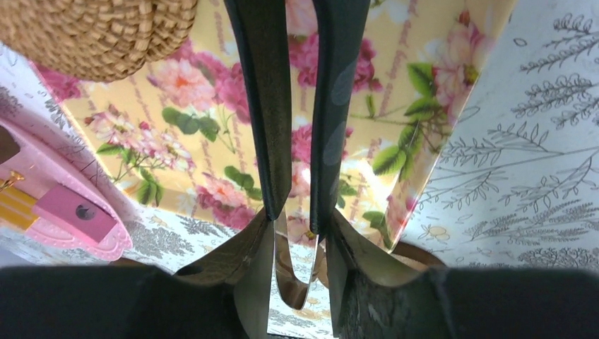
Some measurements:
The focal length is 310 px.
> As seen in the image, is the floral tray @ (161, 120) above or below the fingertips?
above
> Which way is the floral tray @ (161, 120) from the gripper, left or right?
left
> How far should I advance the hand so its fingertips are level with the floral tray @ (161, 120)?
0.060 meters
